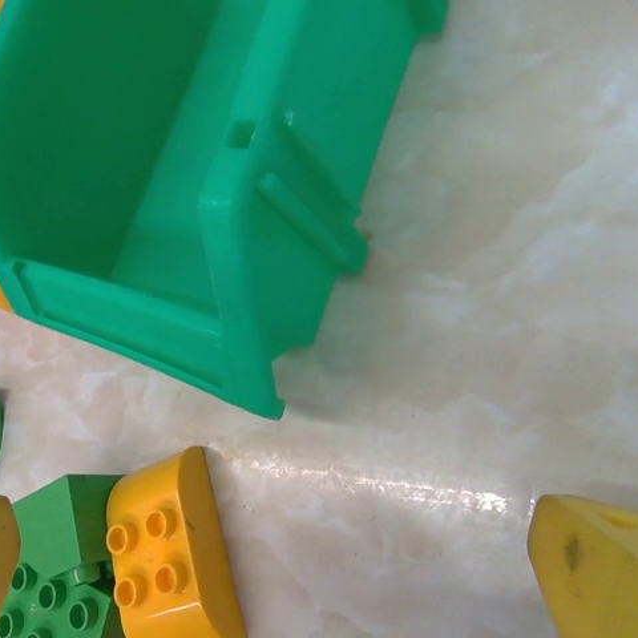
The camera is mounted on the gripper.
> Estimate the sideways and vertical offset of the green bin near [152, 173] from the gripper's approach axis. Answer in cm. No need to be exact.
It's 5 centimeters left and 3 centimeters up in the gripper's frame.
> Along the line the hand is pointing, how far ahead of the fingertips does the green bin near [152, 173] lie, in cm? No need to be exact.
16 centimeters or so.
